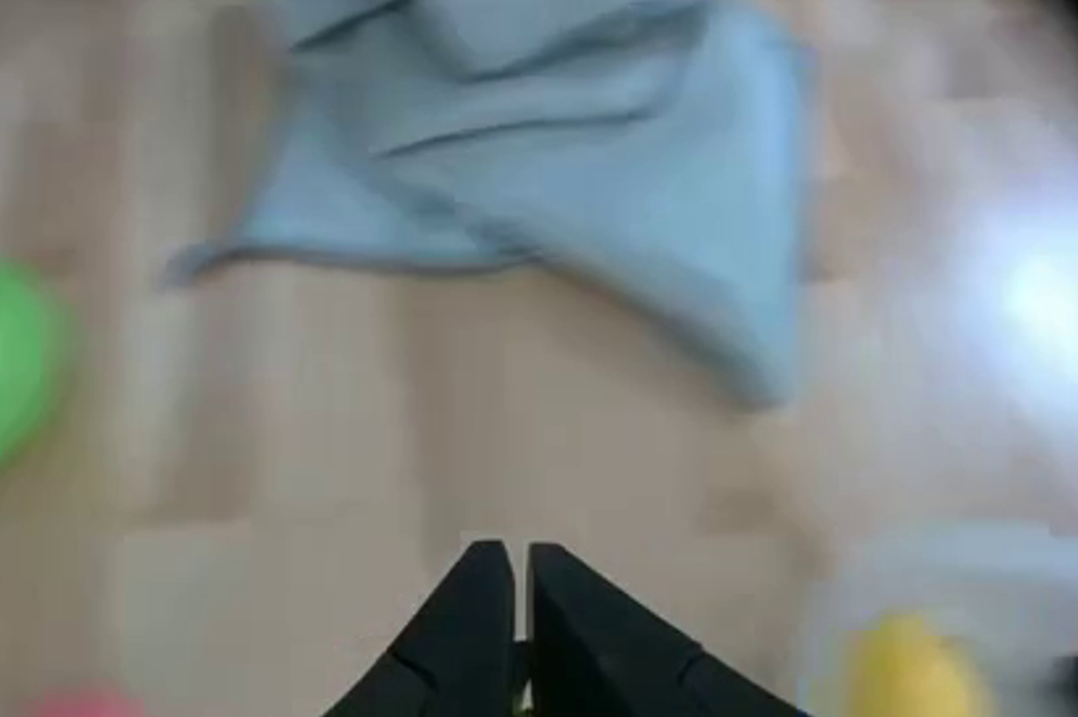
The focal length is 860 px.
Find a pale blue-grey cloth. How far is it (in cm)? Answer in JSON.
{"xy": [545, 108], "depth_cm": 31.3}
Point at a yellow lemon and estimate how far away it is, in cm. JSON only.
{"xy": [918, 702], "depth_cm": 20.6}
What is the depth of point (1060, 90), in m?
0.396
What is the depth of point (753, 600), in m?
0.261
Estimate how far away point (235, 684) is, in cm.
23.3
